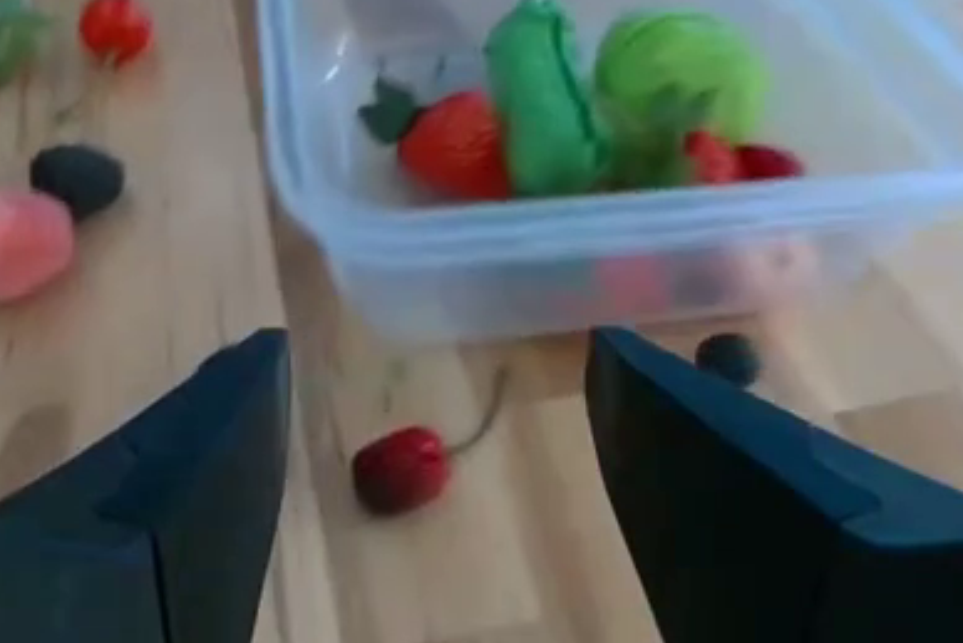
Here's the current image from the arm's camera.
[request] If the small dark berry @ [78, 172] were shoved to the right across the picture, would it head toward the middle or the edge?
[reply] the middle
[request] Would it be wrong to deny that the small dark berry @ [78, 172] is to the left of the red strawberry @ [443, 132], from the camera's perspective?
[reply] yes
